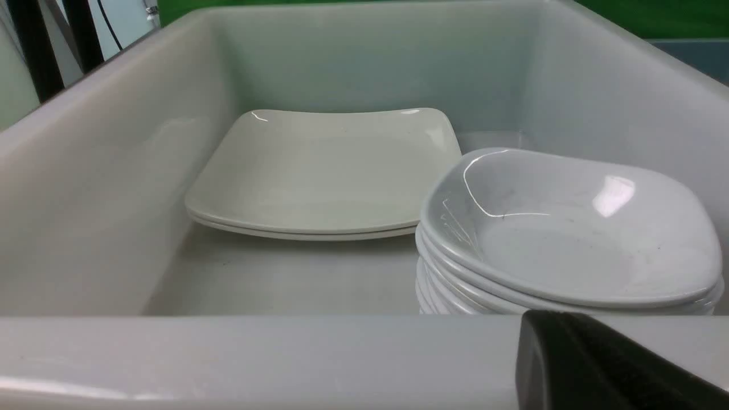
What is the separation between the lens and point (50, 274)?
27.6 centimetres

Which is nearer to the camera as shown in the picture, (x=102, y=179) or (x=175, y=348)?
(x=175, y=348)

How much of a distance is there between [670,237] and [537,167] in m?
0.077

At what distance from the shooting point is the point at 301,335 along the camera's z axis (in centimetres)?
13.2

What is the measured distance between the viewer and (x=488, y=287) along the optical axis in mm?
216

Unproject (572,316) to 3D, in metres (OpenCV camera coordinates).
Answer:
(0.044, 0.022, 0.109)

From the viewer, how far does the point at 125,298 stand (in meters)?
0.343

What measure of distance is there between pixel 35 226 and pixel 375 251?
0.228m

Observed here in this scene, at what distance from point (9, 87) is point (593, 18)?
47.22 inches

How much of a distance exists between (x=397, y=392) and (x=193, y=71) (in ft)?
1.456

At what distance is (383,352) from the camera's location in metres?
0.125

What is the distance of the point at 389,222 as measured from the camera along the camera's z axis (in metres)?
0.395

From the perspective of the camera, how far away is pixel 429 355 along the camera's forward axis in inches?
4.89

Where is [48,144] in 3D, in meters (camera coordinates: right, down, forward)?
(-0.176, -0.037, 0.286)

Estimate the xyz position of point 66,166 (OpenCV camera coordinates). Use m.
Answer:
(-0.173, -0.026, 0.298)

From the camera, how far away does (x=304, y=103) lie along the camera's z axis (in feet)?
1.979

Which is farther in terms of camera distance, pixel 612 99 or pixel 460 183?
pixel 612 99

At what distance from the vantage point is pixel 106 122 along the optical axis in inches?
13.45

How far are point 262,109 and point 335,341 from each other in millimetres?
495

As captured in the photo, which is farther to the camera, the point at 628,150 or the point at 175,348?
the point at 628,150

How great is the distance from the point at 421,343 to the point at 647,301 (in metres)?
0.112

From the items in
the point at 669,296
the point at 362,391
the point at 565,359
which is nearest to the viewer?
the point at 565,359

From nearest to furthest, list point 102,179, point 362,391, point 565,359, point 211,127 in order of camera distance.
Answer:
point 565,359
point 362,391
point 102,179
point 211,127
